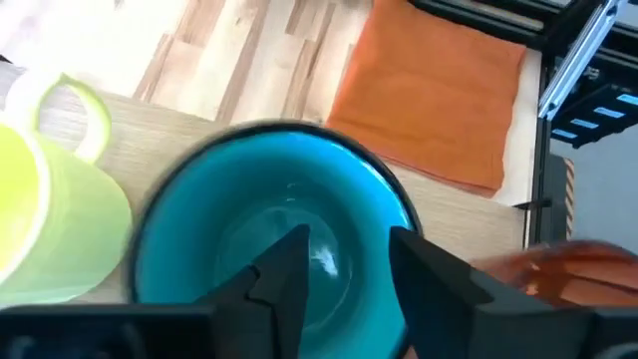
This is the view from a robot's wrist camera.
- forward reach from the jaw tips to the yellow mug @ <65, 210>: 2 cm
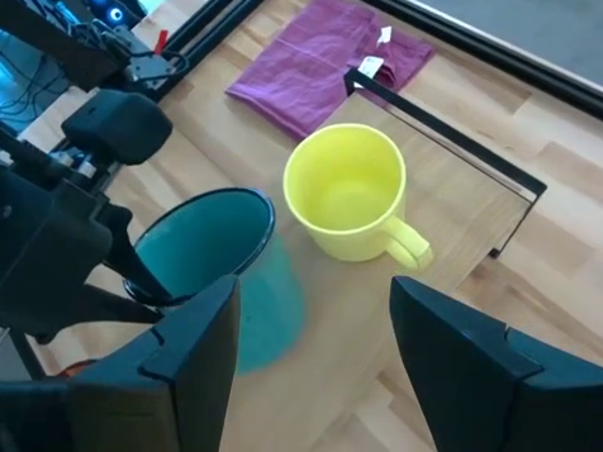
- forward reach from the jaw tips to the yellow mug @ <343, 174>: 23 cm
